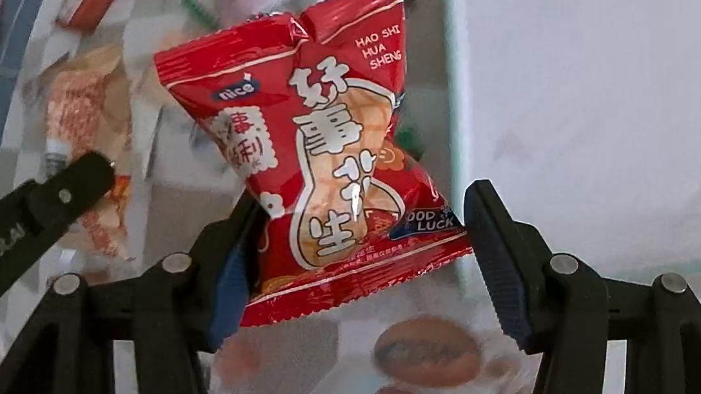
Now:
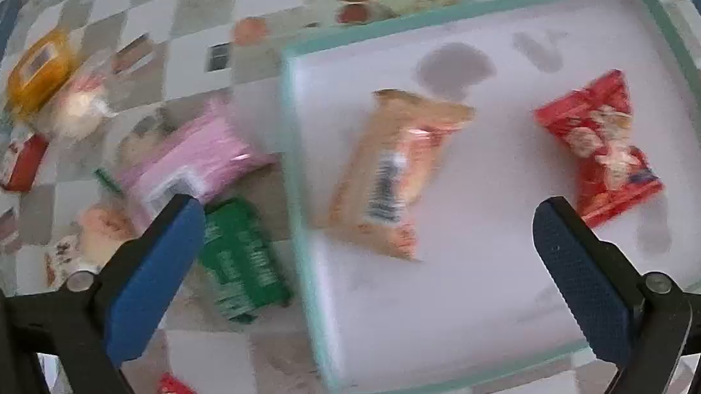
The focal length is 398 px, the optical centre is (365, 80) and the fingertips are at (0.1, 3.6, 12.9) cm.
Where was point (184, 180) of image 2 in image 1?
out of view
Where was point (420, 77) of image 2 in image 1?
out of view
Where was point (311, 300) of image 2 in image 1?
[459, 151]
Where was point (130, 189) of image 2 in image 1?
[235, 2]
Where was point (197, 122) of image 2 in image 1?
out of view
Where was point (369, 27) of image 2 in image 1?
out of view
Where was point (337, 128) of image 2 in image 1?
out of view
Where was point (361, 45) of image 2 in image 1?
out of view
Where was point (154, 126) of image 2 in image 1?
out of view
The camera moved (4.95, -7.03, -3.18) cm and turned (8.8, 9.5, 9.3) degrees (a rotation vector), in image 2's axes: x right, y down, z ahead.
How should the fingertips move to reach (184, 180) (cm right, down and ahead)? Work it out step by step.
Match in image 1: out of view, so can't triangulate
Depth ≈ 22.6 cm
Right of the camera ≈ -11.4 cm
Down from the camera ≈ 6.2 cm
From the fingertips = (right, down, depth) − fingertips = (-11.4, 6.2, 22.6) − (0.1, 3.6, 12.9) = (-11.5, 2.6, 9.7) cm
Is that point where the fingertips would close? no
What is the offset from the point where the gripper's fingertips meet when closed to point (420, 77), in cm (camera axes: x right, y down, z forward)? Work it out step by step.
Match in image 1: out of view, so can't triangulate
Depth ≈ 28.1 cm
Right of the camera = (x − centre x) × depth / focal length = (420 − 365) × 28.1 / 398 = 3.9 cm
Down from the camera = (y − centre y) × depth / focal length = (77 − 80) × 28.1 / 398 = -0.2 cm
From the fingertips = (right, down, depth) − fingertips = (3.9, -0.2, 28.1) − (0.1, 3.6, 12.9) = (3.8, -3.8, 15.2) cm
Is that point where the fingertips would close? no
